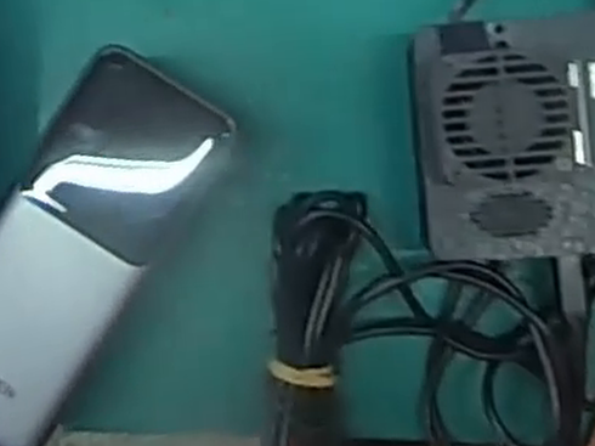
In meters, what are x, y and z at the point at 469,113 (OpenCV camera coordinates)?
(0.052, -0.033, 0.294)

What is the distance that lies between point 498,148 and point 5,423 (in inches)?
6.83

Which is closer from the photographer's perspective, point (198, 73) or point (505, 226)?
point (505, 226)

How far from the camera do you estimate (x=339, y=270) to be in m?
0.34

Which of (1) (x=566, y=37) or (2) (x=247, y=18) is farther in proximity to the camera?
(2) (x=247, y=18)

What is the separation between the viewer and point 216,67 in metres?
0.35

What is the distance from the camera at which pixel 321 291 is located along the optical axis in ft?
1.09

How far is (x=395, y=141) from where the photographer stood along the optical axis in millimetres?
350

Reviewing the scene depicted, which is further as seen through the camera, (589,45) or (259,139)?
(259,139)

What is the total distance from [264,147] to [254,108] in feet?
0.05

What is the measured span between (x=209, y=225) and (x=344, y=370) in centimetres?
7.1

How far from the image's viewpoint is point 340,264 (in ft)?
1.10

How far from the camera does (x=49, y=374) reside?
30.6cm

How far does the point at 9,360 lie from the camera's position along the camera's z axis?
304mm

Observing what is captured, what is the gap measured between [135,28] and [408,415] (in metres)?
0.17

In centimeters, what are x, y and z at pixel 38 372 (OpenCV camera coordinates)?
(-8.1, 4.6, 30.6)

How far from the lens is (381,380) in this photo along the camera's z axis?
35.5cm

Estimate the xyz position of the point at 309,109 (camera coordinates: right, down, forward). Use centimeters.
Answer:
(0.4, -4.1, 35.2)

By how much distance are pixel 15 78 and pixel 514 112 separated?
0.17m

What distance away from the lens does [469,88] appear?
0.963ft
